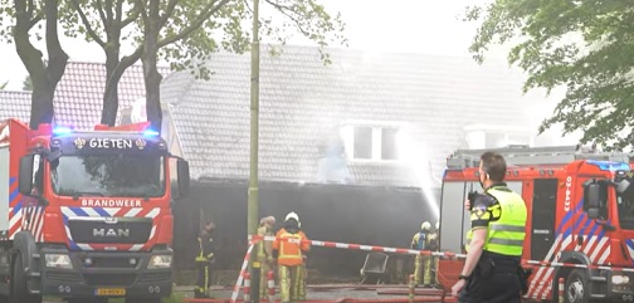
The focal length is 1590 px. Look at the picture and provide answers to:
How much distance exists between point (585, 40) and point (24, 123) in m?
9.76

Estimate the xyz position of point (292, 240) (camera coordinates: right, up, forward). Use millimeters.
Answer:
(-390, -1421, 25342)

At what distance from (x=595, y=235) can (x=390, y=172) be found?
80.7ft

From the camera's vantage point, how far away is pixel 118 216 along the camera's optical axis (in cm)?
2450

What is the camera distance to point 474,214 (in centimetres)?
1129

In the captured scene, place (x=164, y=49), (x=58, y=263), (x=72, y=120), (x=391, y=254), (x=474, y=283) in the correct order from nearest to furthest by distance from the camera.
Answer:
1. (x=474, y=283)
2. (x=58, y=263)
3. (x=164, y=49)
4. (x=391, y=254)
5. (x=72, y=120)

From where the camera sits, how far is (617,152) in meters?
28.6

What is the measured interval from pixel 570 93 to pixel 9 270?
10.3 m

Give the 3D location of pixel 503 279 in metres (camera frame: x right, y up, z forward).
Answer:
(1.31, -0.90, 11.15)

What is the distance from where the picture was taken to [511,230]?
1122cm

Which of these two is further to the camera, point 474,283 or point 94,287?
point 94,287

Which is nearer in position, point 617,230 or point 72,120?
point 617,230

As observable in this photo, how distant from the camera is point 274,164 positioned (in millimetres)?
47383

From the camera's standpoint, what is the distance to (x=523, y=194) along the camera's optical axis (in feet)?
90.1

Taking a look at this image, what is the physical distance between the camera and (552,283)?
86.3ft

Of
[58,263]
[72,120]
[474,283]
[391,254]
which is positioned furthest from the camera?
[72,120]

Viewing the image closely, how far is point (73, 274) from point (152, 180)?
1918 mm

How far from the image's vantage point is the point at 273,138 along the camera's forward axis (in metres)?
48.2

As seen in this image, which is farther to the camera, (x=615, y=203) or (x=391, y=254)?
(x=391, y=254)

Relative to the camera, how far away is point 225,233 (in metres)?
45.5

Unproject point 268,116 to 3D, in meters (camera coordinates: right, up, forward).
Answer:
(-1.49, 1.08, 48.89)

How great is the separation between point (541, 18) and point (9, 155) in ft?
29.5

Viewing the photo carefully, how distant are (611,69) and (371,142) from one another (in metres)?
24.3
